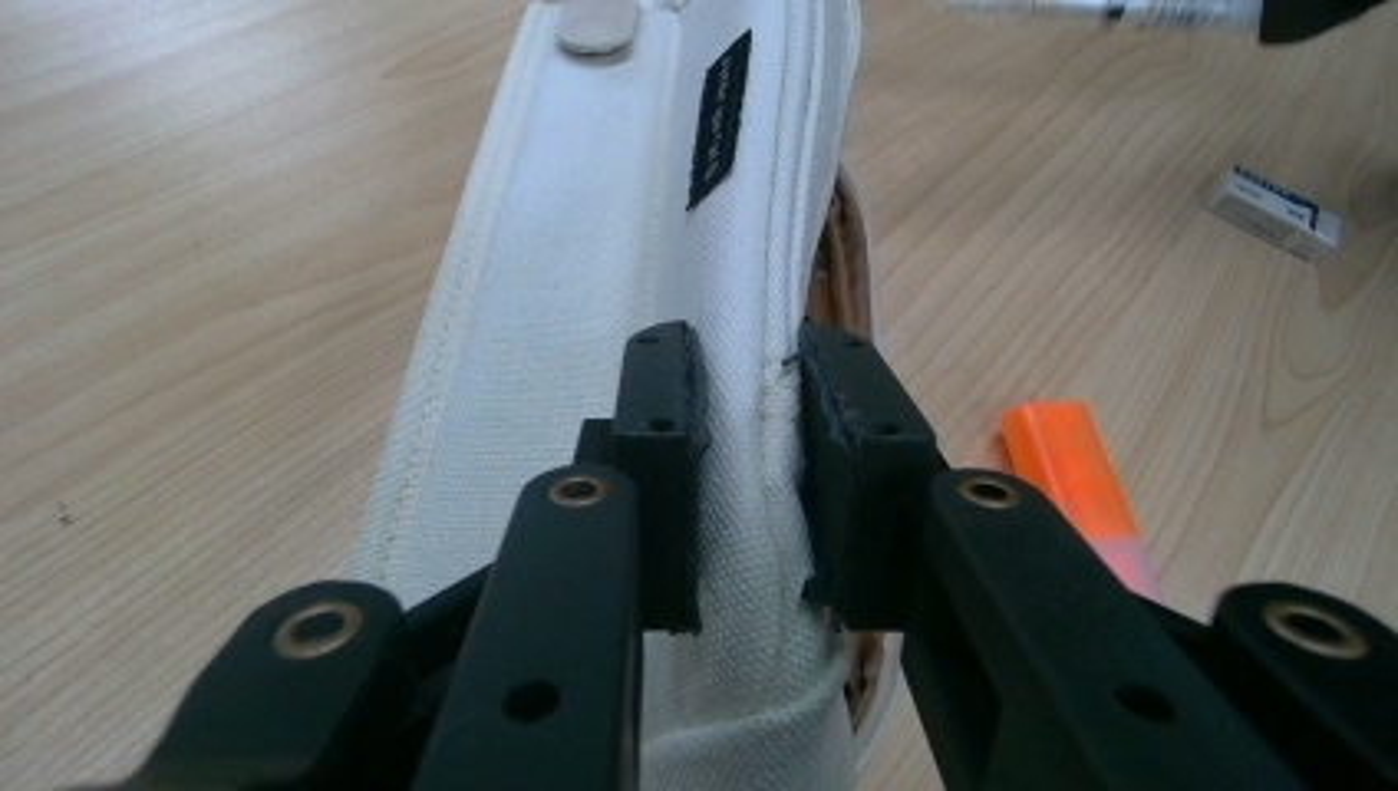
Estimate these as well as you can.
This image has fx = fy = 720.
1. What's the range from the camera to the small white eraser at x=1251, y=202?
Estimated at 26 cm.
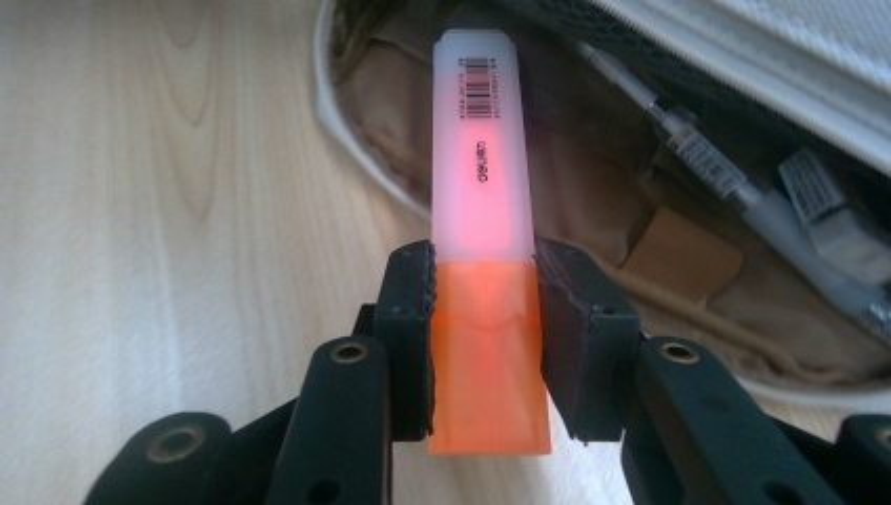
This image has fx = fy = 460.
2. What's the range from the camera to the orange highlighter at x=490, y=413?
Estimated at 8 cm.
